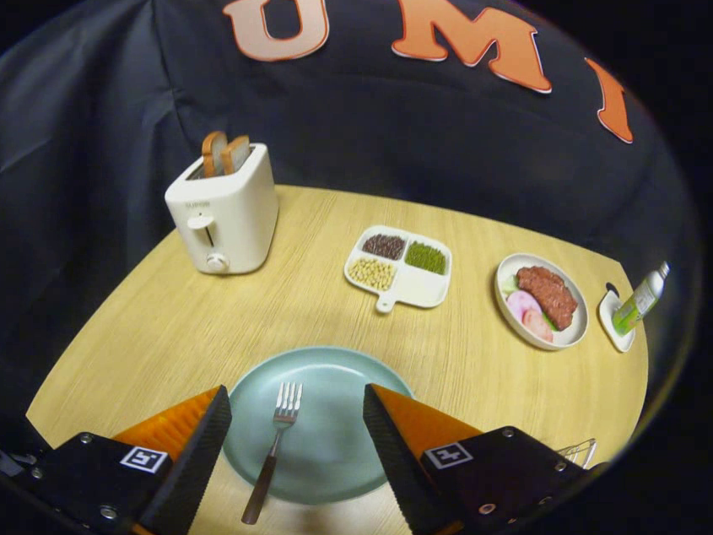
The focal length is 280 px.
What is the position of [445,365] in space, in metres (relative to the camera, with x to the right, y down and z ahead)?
(0.119, 0.138, 0.318)

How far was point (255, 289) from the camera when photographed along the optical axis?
0.388m

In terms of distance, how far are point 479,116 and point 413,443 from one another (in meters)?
0.660

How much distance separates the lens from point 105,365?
0.236 metres

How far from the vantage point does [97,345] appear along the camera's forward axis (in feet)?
0.833

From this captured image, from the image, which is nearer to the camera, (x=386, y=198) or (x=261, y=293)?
(x=261, y=293)

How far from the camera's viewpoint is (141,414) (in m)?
0.204

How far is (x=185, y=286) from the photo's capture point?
37.2 centimetres

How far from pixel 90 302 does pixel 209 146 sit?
2.368ft

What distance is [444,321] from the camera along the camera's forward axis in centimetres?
37.3

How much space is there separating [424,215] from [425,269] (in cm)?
22.1

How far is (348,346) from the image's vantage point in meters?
0.330

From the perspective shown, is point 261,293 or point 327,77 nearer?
point 261,293

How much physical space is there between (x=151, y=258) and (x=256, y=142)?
1.626ft

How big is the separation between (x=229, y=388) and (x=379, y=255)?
1.052 feet

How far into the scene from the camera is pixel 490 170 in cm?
57.4

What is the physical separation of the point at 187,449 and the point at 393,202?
0.648 metres

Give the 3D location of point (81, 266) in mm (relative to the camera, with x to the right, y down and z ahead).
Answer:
(-788, -17, 507)

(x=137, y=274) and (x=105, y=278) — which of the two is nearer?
(x=137, y=274)

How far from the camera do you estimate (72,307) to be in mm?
477

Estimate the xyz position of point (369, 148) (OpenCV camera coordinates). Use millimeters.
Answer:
(45, -335, 630)

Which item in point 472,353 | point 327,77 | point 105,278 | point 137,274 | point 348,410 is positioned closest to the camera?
point 348,410

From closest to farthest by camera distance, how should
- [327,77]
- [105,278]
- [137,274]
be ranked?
[137,274] → [327,77] → [105,278]
